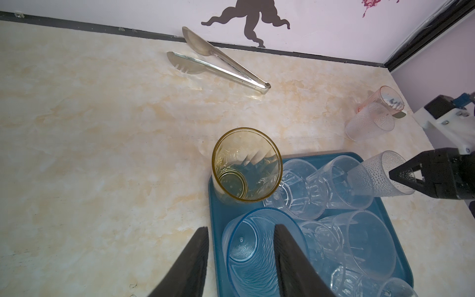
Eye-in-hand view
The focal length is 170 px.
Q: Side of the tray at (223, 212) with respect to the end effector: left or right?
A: Relative to the end effector, the tray at (223, 212) falls on the left.
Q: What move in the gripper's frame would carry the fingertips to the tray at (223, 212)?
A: The hand-frame displacement from the fingertips to the tray at (223, 212) is 2.8 centimetres to the left, 14.4 centimetres down and 14.4 centimetres forward.
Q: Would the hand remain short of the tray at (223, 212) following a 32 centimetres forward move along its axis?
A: No
